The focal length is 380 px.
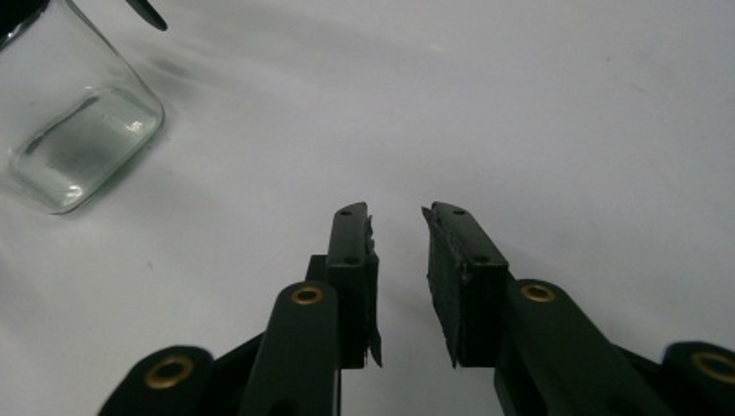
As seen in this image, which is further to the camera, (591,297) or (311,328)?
(591,297)

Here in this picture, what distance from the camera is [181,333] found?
0.136 meters

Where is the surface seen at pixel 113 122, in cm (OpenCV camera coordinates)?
(-12.6, -4.3, 18.7)

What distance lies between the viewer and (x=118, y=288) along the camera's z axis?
149 millimetres

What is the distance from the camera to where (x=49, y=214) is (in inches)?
6.76

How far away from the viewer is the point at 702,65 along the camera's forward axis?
161 mm

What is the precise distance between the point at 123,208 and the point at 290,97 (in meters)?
0.091

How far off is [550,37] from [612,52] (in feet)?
0.092

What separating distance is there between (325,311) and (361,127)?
0.383ft

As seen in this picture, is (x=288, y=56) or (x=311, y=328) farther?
(x=288, y=56)

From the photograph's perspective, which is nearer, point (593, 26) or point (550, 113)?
point (550, 113)

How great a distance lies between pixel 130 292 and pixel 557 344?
6.00 inches

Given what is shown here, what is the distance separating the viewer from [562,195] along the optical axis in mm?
141

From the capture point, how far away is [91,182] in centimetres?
17.5

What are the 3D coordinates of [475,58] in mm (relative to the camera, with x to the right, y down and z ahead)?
(52, -72, 180)

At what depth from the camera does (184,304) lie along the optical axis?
0.142 metres

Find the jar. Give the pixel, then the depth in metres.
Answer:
(77, 130), 0.188 metres

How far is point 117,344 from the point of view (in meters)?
0.138
